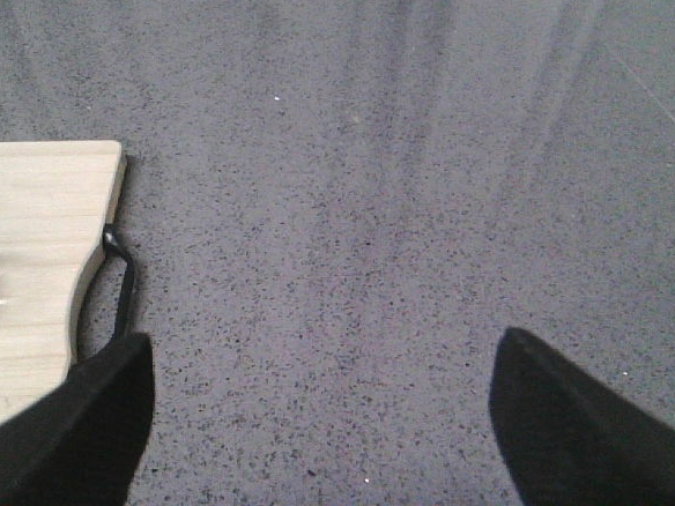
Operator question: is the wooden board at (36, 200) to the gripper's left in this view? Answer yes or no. yes
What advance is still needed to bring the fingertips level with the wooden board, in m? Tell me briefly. About 0.242 m.
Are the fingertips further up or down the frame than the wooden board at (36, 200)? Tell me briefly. The fingertips are further down in the frame.
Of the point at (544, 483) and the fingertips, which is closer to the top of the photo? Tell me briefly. The fingertips are closer to the top edge than the point at (544, 483).
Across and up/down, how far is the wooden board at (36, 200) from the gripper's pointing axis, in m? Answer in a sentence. Go 0.183 m to the left and 0.045 m down.
